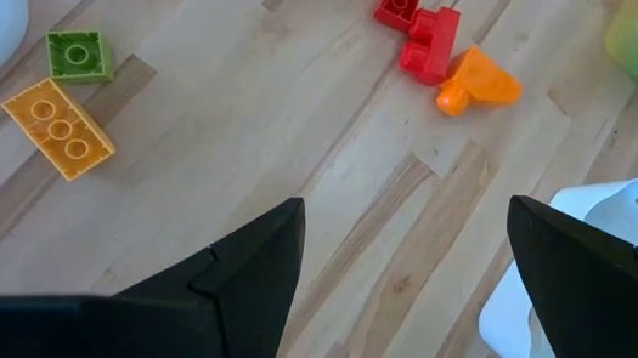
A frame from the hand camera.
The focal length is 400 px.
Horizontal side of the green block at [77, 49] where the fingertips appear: right
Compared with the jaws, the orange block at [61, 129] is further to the left in the image.
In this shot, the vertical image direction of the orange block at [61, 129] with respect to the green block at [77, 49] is down.
